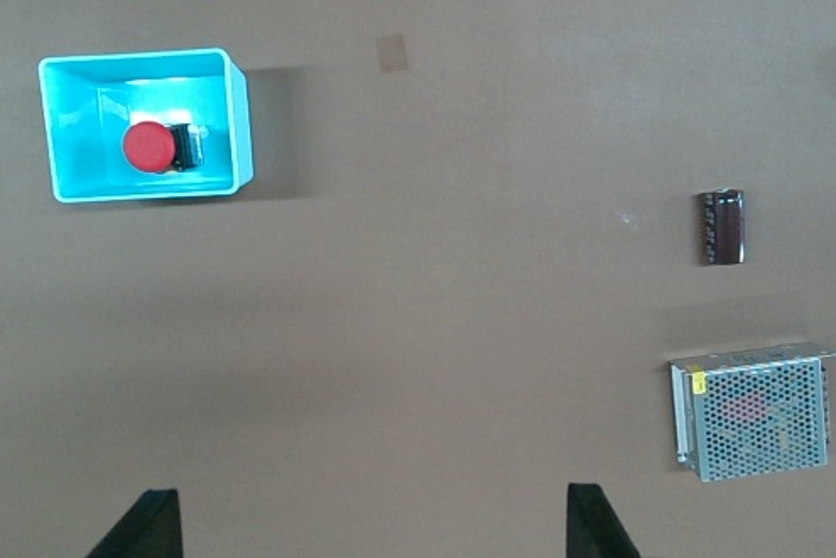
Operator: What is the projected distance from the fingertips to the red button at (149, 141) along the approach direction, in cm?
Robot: Approx. 33.7 cm
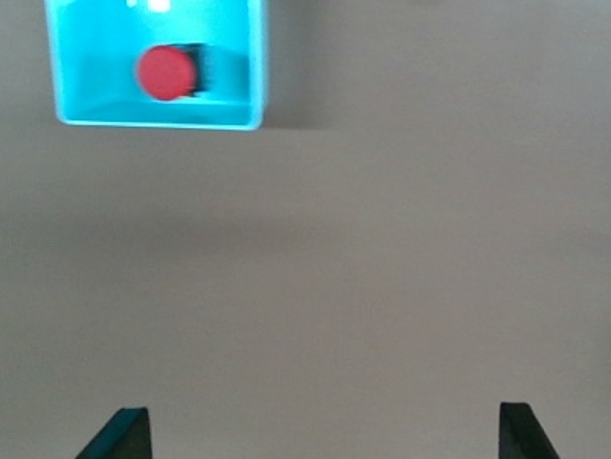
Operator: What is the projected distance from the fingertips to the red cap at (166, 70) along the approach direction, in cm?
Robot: Approx. 25.8 cm
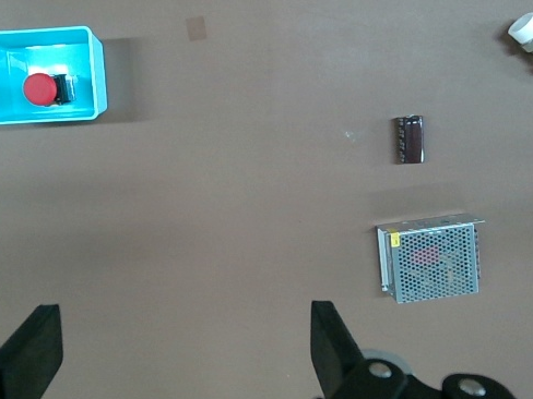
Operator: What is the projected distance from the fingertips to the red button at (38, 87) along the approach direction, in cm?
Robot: Approx. 33.9 cm
